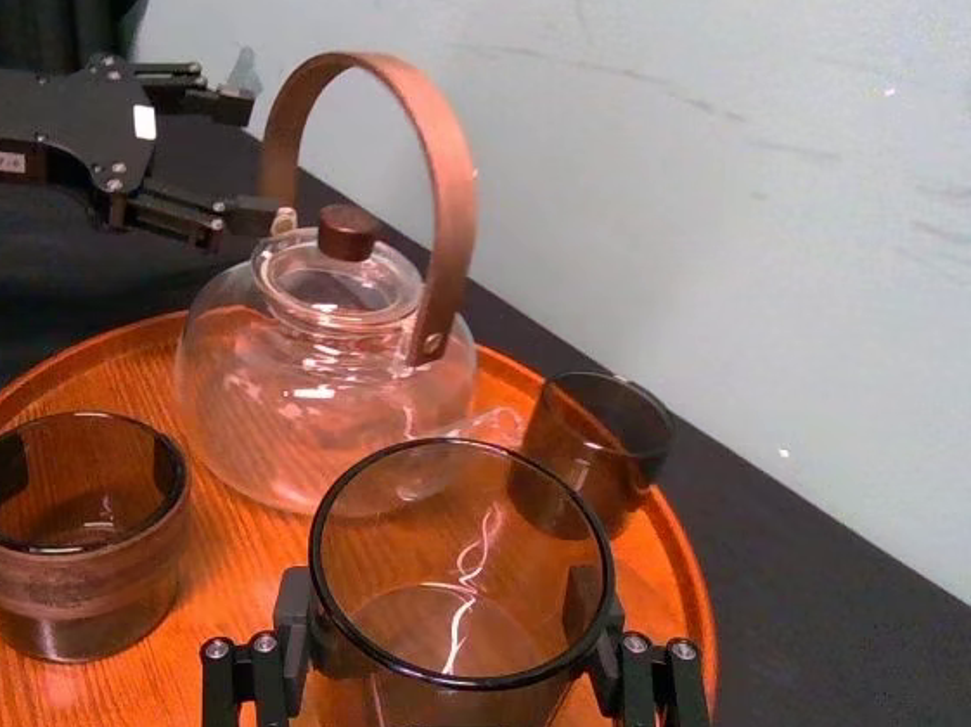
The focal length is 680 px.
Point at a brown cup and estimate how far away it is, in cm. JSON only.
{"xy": [73, 499], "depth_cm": 26.3}
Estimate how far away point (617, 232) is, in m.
0.47
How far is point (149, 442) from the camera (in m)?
0.25
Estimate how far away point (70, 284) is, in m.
0.43
